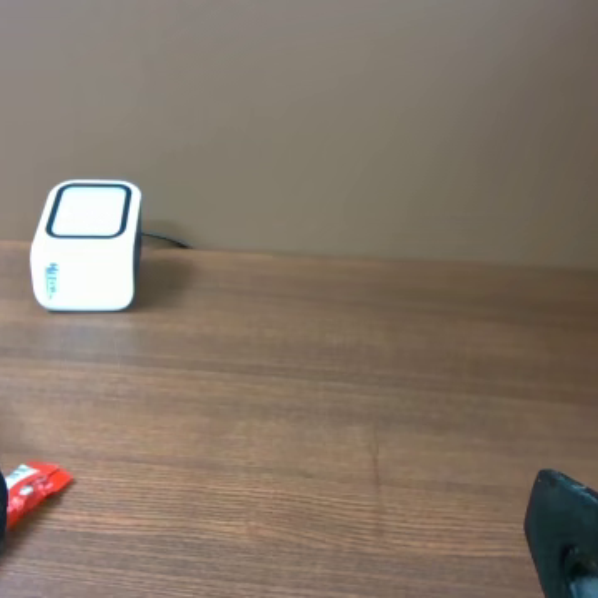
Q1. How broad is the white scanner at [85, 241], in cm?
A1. ~9 cm

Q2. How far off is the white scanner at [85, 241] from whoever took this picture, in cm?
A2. ~48 cm

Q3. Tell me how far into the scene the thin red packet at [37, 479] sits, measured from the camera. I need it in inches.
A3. ~12 in

